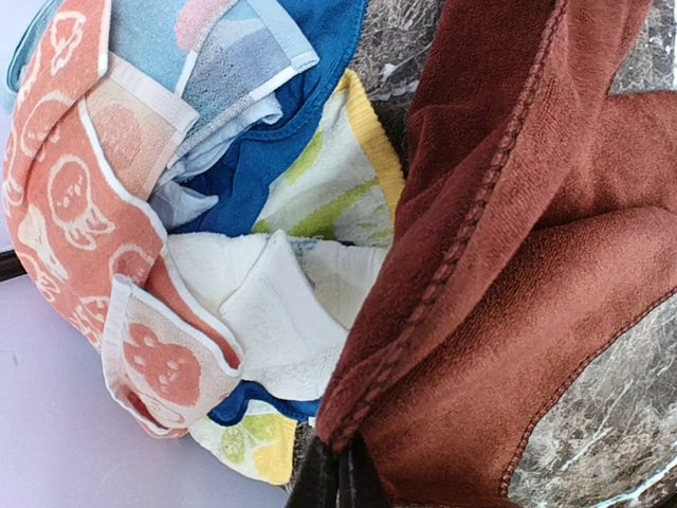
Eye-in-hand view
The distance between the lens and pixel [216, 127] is 19.5 cm.
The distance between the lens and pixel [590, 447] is 17.7 cm.
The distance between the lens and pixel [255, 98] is 18.7 cm.
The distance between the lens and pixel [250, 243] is 21.0 cm.
